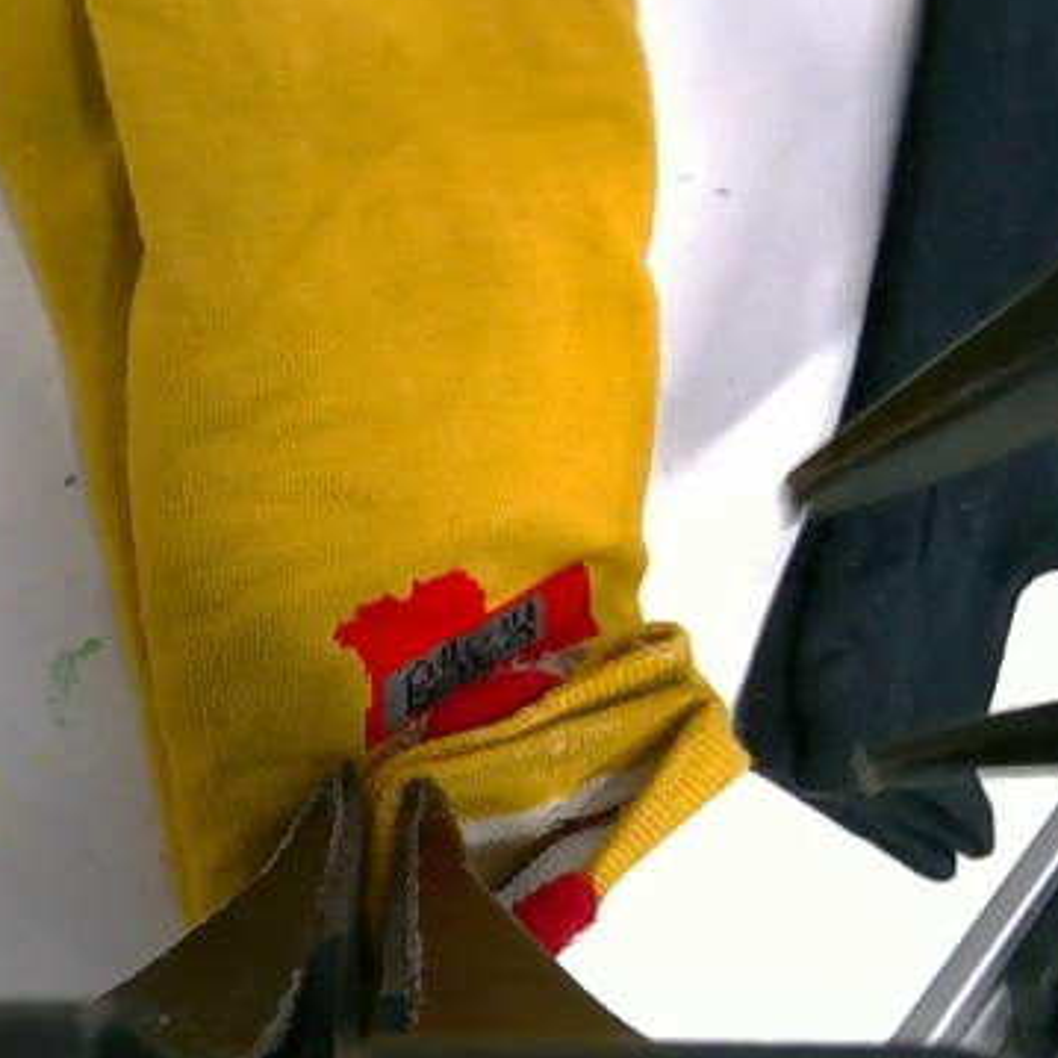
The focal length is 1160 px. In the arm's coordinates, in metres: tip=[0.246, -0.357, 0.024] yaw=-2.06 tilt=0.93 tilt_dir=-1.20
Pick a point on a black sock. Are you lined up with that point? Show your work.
Black sock: at (897, 599)
Going straight down, the gripper lands at: (336, 780)
Error right in the image ≈ 0.129 m
Error up in the image ≈ 0.013 m
Image right, in the arm's axes = (cos(yaw), sin(yaw)) = (cos(-2.06), sin(-2.06)) = (-0.470, -0.883)
Image up, in the arm's axes = (-sin(yaw), cos(yaw)) = (0.883, -0.470)
Move = error right × image right + error up × image up = 0.129 × (-0.470, -0.883) + 0.013 × (0.883, -0.470) = (-0.049, -0.120) m
New position = tip + move = (0.246, -0.357) + (-0.049, -0.120) = (0.197, -0.477) m
Length of the move = √((-0.049)² + (-0.120)²) = 0.130 m
Lined up (within 0.02 m)? 0.130 ≥ 0.02, so no
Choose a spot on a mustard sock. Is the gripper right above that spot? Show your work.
Mustard sock: at (378, 393)
Going straight down, the gripper lands at: (336, 780)
Error right in the image ≈ -0.001 m
Error up in the image ≈ 0.051 m
Image right, in the arm's axes = (cos(yaw), sin(yaw)) = (cos(-2.06), sin(-2.06)) = (-0.470, -0.883)
Image up, in the arm's axes = (-sin(yaw), cos(yaw)) = (0.883, -0.470)
Move = error right × image right + error up × image up = -0.001 × (-0.470, -0.883) + 0.051 × (0.883, -0.470) = (0.046, -0.023) m
New position = tip + move = (0.246, -0.357) + (0.046, -0.023) = (0.292, -0.380) m
Length of the move = √(0.046² + (-0.023)²) = 0.051 m
Lined up (within 0.02 m)? 0.051 ≥ 0.02, so no
